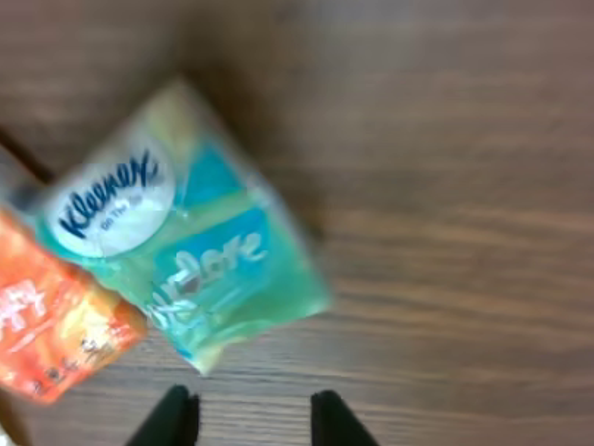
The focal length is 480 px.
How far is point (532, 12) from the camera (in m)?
0.131
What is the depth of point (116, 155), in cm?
11.4
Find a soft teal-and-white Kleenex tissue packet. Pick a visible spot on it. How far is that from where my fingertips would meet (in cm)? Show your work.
Where the fingertips would meet: at (265, 413), depth ≈ 9.5 cm
Soft teal-and-white Kleenex tissue packet: at (163, 215), depth ≈ 11.8 cm
Forward = object depth − fingertip depth = 11.8 − 9.5 = 2.3 cm
Right of the fingertips ≈ -2.5 cm
Down from the fingertips ≈ -4.0 cm
Total distance = √(forward² + right² + down²) = √(2.3² + (-2.5)² + (-4.0)²) = 5.2 cm
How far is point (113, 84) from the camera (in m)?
0.136
